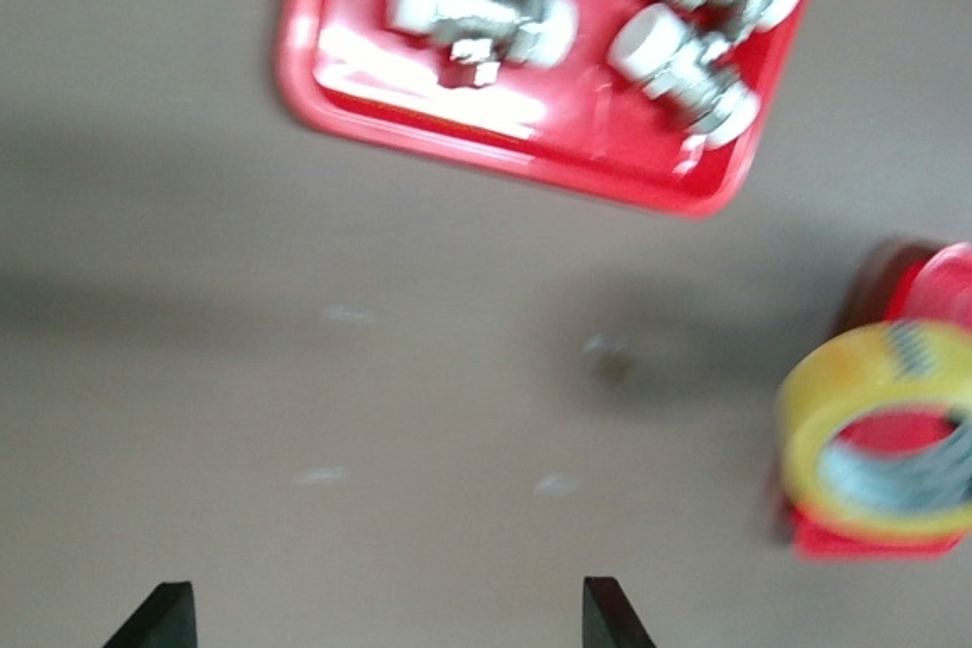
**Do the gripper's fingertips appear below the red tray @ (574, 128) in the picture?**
Yes

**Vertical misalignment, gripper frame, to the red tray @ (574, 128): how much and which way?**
7 in up

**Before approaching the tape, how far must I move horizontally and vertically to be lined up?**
11 in to the right; 1 in up

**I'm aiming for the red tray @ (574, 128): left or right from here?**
Right

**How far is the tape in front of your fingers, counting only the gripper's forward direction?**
8 in

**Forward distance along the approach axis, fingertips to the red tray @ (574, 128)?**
12 in

